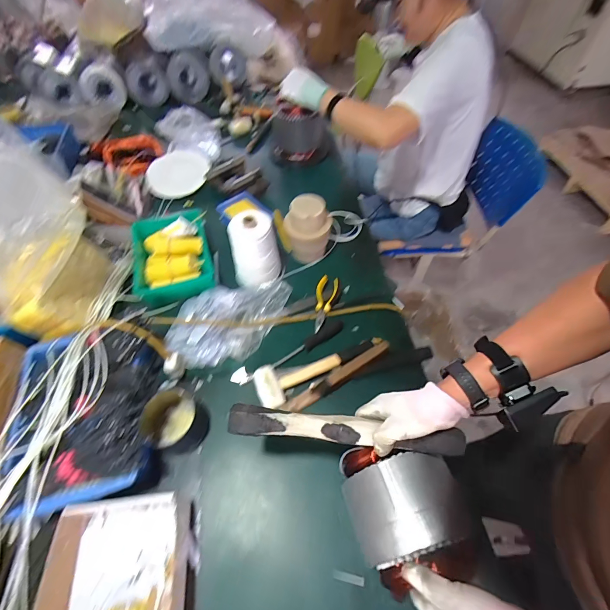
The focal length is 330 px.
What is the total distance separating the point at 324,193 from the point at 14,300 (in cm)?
98.8

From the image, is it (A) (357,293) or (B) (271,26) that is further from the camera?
(B) (271,26)

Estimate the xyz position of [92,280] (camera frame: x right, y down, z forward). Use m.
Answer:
(-0.513, -0.060, 0.792)

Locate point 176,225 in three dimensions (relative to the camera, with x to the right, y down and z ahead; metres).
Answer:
(-0.345, -0.215, 0.883)

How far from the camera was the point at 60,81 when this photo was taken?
1328mm

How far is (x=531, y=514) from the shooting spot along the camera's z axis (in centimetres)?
60.7

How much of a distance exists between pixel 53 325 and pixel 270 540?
1.905 ft

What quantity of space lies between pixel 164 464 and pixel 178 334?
25.1 cm

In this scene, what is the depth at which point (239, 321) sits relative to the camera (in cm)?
72.8

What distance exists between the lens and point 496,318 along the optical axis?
1.695m

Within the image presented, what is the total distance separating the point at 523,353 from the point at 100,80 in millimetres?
1747

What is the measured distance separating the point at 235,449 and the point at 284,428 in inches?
8.22

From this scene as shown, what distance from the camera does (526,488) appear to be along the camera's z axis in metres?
0.630

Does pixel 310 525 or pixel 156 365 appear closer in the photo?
pixel 310 525

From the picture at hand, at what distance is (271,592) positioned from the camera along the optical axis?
0.500 metres

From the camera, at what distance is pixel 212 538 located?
0.534 m

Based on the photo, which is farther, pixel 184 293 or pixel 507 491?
pixel 184 293

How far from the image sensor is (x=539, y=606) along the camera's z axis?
0.488 metres

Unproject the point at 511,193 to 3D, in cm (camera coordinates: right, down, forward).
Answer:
(80.7, -43.4, 128.0)

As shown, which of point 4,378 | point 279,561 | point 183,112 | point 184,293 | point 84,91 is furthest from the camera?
point 84,91

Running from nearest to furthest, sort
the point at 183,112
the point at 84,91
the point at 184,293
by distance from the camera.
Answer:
the point at 184,293 < the point at 183,112 < the point at 84,91

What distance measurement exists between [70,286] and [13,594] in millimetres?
541

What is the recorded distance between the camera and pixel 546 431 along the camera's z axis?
65.4 cm
